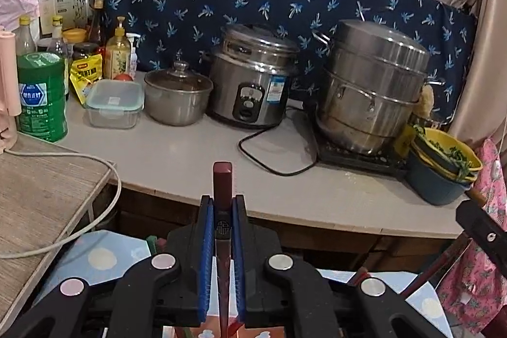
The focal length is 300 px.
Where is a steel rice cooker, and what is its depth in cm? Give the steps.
Pixel: (255, 63)
Edge pixels: (211, 64), (289, 87)
Span in pixels = √((289 − 211)² + (87 − 64)²) = 81 px
Real span ≈ 22.1 cm
Distance from the camera = focal length × real span ÷ span in pixels = 300 × 22.1 ÷ 81 = 81.9 cm
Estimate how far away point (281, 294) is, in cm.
6.7
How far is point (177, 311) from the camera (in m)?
0.063
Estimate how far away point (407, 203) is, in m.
0.636
